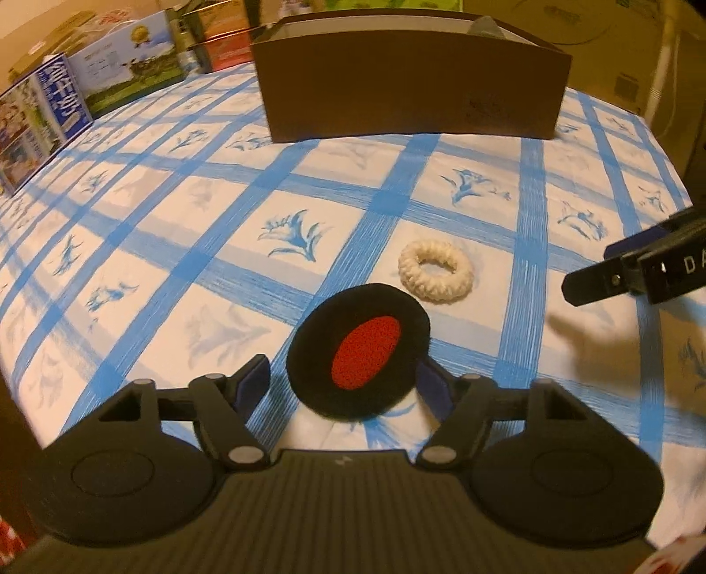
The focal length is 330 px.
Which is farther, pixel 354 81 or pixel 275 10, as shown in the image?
pixel 275 10

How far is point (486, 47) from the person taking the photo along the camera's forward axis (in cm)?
24.1

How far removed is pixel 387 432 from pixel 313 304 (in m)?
0.091

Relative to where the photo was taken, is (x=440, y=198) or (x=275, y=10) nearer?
(x=440, y=198)

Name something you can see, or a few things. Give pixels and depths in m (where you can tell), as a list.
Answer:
- cream braided ring [436,276]
- cardboard box [410,88]: 0.286 m
- checked sheet [185,273]: 0.230 m

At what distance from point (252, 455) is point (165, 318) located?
0.592ft

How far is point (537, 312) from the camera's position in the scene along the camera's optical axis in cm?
18.7

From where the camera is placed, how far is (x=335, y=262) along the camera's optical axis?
22.6 centimetres

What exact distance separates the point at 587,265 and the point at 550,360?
97mm

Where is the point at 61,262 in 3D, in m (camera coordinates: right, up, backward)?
(-0.302, 0.020, -0.257)

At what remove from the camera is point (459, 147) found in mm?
309

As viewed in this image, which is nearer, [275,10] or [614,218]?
[614,218]

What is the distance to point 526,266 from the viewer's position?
21.0 centimetres

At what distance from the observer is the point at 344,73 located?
0.274m

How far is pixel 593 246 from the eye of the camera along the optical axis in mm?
216

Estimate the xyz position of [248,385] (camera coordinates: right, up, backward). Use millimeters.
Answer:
(-36, -39, -116)

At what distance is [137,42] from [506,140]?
2.589 ft

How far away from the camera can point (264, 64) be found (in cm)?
26.1
